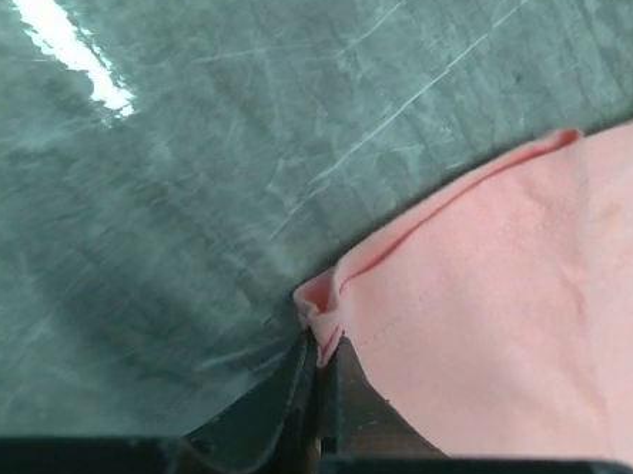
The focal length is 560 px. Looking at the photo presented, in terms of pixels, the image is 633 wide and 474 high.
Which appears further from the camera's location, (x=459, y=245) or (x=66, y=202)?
(x=459, y=245)

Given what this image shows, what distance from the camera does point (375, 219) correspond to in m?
0.16

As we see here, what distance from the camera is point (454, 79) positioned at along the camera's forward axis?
16.6 cm

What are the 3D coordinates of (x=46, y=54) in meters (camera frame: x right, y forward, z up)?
(-0.055, 0.120, 0.037)

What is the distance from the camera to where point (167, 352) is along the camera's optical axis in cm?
14.2

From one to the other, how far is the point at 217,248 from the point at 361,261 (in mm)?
42

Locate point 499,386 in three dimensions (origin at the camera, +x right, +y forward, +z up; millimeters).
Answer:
(66, 195, -54)

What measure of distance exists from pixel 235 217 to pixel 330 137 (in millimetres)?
33

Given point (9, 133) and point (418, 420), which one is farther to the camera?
point (418, 420)

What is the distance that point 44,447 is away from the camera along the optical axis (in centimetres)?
3.4

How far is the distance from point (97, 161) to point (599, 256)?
181 mm

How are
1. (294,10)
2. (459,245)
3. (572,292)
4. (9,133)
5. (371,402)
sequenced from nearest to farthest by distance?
(371,402), (9,133), (294,10), (459,245), (572,292)

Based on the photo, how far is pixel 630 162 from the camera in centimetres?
20.9

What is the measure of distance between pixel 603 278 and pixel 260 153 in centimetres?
15.2

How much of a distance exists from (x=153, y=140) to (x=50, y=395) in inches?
2.54

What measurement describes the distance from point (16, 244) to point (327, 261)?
7.6cm

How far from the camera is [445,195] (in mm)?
171

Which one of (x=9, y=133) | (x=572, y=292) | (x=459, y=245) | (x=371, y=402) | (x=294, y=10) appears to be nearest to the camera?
(x=371, y=402)

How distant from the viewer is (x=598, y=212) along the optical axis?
0.20 metres

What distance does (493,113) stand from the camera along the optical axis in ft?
0.57

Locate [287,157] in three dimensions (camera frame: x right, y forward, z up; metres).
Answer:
(-0.007, 0.147, 0.020)

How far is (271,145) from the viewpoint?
145 mm
